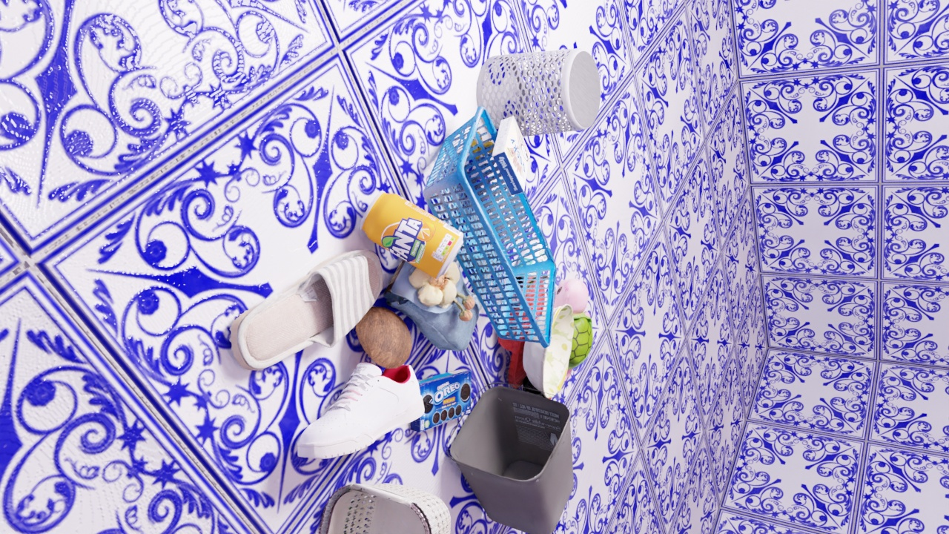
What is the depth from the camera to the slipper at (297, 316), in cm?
93.5
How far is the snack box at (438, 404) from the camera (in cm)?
120.0
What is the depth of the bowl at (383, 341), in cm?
103.5
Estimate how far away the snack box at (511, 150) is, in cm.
117.9
